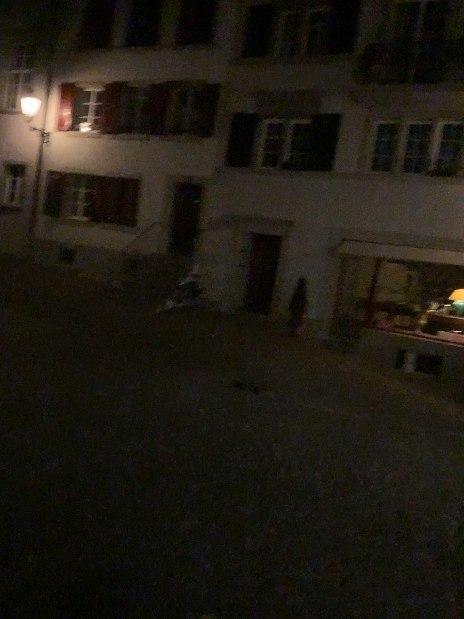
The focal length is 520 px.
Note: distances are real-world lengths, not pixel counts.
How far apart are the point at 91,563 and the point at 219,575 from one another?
0.68 metres

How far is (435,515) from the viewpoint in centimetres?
428

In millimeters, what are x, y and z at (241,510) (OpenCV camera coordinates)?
(72, 1428, 3549)

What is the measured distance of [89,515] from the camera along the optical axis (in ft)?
9.92

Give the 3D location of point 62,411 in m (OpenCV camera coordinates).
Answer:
(-1.47, 0.95, 4.50)

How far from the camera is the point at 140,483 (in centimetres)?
360

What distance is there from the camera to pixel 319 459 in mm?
4922

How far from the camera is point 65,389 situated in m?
4.97

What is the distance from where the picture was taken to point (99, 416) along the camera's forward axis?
4652 mm

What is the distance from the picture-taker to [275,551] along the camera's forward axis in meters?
3.10

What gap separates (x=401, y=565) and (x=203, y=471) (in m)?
1.55

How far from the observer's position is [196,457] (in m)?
4.29

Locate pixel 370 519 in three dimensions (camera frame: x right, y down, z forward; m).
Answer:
(1.04, 1.63, 3.87)

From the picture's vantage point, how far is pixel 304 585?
2.84 m
